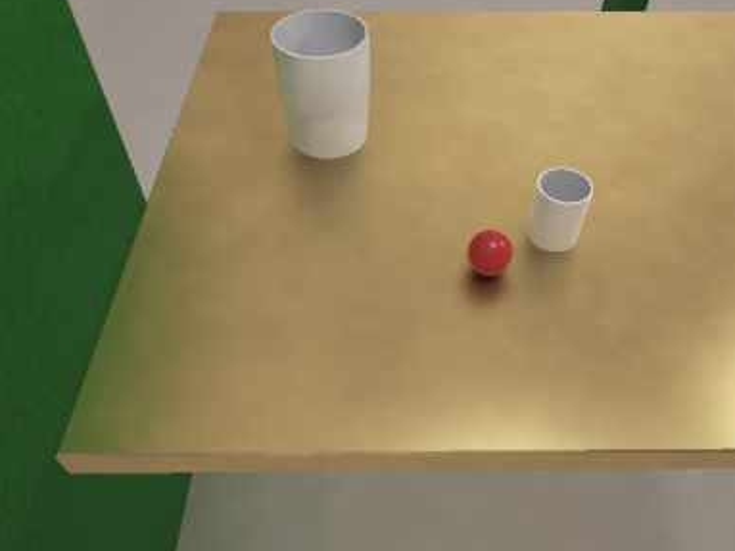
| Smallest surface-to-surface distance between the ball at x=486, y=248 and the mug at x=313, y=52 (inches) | 7.0 in |
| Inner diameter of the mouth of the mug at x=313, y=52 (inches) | 3.3 in |
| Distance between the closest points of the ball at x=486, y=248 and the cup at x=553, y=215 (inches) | 1.3 in |
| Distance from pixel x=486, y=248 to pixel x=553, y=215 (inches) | 2.6 in |
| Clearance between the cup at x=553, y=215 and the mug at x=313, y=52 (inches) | 7.5 in |
